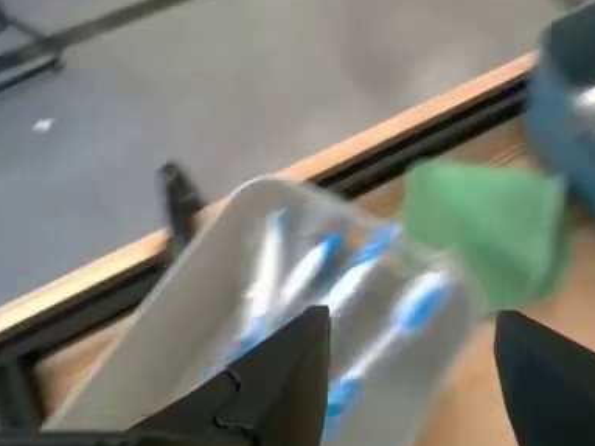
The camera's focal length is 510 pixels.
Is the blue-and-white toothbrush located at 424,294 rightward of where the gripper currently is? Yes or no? yes
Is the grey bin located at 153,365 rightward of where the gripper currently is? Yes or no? no
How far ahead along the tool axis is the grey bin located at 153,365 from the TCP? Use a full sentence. The forward offset of the grey bin located at 153,365 from the gripper's fingertips along the gripper's axis is 0.112 m.
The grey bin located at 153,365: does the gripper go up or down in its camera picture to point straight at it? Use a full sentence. For the fingers to point right at the grey bin located at 153,365, the wrist-cam view says move down.
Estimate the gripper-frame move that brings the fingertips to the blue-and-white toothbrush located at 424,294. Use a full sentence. Using the gripper's own axes, the move from the fingertips to the blue-and-white toothbrush located at 424,294 is 0.016 m to the right, 0.042 m down and 0.116 m forward.
